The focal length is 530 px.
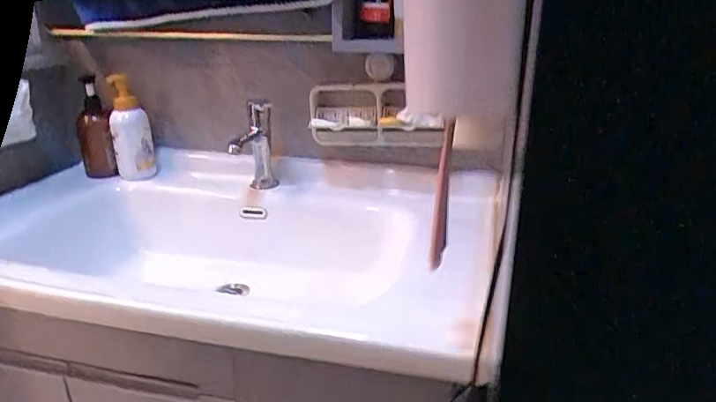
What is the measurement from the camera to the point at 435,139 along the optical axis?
0.943m

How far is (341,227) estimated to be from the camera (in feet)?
3.460

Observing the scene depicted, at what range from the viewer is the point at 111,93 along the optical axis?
1071 millimetres

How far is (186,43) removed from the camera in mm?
1209

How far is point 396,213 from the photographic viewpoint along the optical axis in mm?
1011

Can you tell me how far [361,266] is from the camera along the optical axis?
3.427 feet

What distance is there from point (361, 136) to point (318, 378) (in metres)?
0.515

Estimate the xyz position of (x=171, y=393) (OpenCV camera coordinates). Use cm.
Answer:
(-25.7, 26.6, 73.2)

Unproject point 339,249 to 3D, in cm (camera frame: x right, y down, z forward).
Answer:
(-3.8, 9.8, 105.7)

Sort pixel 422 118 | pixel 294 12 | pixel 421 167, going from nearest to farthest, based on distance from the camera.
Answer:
pixel 422 118 < pixel 421 167 < pixel 294 12

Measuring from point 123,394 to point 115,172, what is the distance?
52.1 centimetres

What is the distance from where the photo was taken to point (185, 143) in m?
1.204

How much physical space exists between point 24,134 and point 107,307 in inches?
22.16

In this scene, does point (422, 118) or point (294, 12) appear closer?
point (422, 118)

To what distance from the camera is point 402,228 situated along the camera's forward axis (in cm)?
101.6

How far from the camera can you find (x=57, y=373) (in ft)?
2.542

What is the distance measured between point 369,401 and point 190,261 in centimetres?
59.6

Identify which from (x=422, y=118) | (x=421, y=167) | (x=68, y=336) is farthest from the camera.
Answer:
(x=421, y=167)

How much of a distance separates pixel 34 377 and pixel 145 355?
21.6 cm

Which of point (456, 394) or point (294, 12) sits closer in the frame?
point (456, 394)

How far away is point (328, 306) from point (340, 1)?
1.938 ft

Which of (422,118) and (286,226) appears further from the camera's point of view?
(286,226)

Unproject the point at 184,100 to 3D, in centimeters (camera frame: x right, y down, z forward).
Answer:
(-39.4, -22.7, 120.5)
